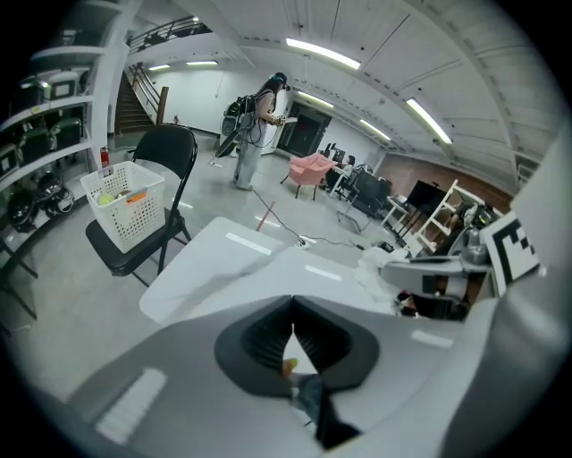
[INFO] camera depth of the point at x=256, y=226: 134cm
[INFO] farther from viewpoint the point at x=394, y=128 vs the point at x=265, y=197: the point at x=394, y=128
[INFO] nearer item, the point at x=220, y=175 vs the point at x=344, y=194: the point at x=220, y=175
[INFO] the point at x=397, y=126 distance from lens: 288cm
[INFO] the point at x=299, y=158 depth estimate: 244cm
